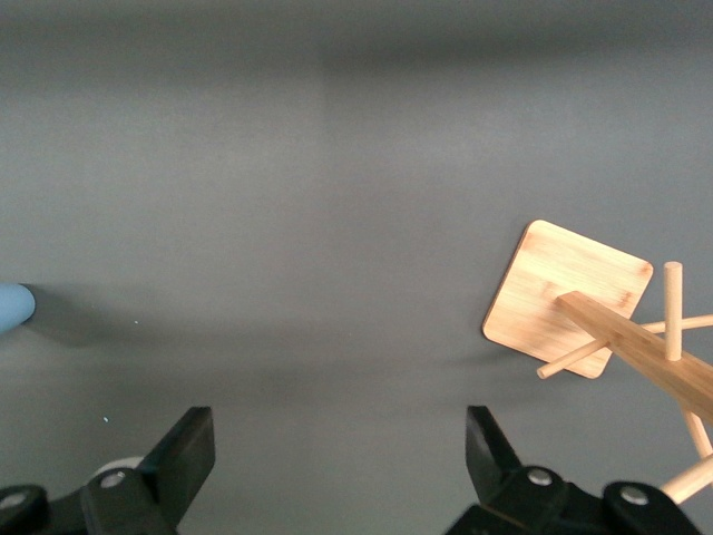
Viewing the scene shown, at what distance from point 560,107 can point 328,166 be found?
0.948ft

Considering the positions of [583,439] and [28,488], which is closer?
[28,488]

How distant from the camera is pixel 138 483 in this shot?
0.342ft

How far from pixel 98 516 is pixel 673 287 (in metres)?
0.341

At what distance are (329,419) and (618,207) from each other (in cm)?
46.3

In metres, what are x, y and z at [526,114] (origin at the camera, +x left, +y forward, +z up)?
(-0.200, 0.515, 0.186)

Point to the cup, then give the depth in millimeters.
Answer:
(12,308), 547 millimeters

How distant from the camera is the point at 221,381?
1.951ft

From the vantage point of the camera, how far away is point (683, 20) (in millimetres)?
488

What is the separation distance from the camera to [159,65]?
0.534m

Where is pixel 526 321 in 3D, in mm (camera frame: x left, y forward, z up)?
(-212, 547, -67)

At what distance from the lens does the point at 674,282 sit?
293mm

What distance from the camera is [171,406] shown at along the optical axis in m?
0.605

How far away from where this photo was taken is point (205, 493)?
62.3 centimetres

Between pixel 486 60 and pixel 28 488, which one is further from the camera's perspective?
pixel 486 60

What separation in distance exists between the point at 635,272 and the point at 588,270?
5.7 centimetres

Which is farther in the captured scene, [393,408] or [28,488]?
[393,408]

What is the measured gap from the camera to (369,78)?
1.708 ft
